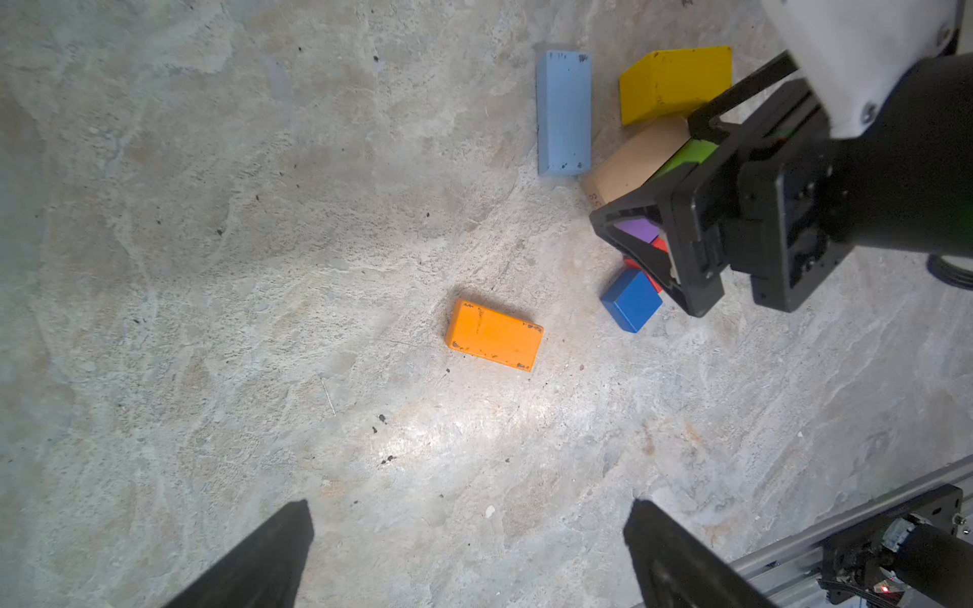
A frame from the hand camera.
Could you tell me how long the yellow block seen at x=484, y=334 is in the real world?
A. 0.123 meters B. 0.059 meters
B

